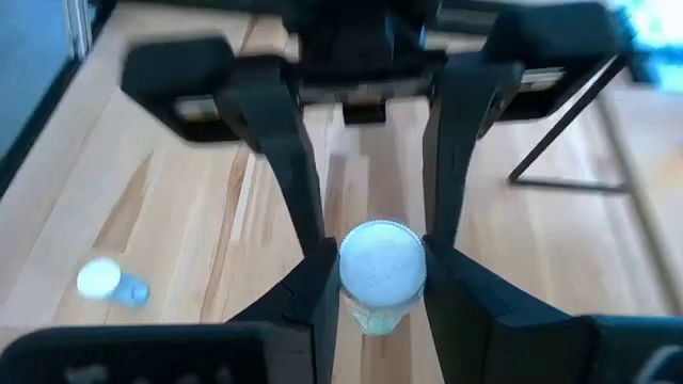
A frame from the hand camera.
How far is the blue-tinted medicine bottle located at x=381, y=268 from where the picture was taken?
Approx. 9.7 centimeters.

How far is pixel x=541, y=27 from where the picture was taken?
Approx. 13.8 centimeters.

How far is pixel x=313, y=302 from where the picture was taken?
Approx. 6.6 centimeters.

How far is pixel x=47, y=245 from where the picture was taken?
Approx. 31.6 centimeters.

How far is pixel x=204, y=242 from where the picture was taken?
Approx. 33.0 centimeters.

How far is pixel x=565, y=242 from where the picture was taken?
Approx. 35.7 centimeters.

